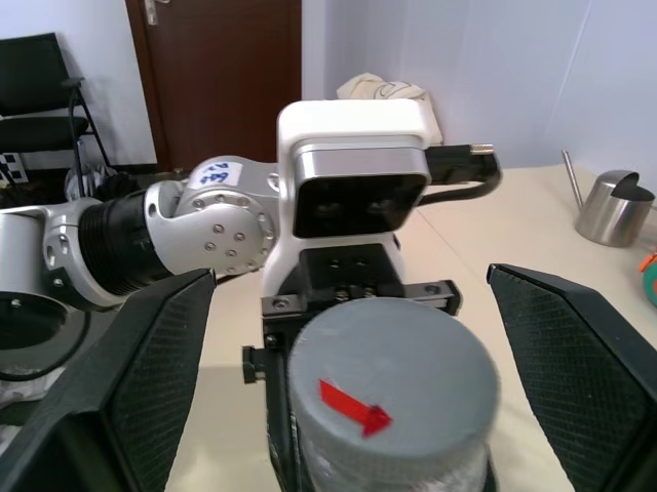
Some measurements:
Of the surface at 26,342 and the grey lid at 393,383, the one nearer the lens is the grey lid at 393,383.
Of the surface at 630,300 and the surface at 429,332, the one nearer the lens is the surface at 429,332.
Of the surface at 206,232 and the surface at 294,319, the one nearer the lens is the surface at 294,319.
Of the surface at 25,209 and the surface at 266,299, the one nearer the lens is the surface at 266,299.
The direct distance between the grey lid at 393,383 and the surface at 266,299 works out to 2.8 inches.
The distance from the surface at 630,300 to the surface at 294,319 is 19.4 inches.
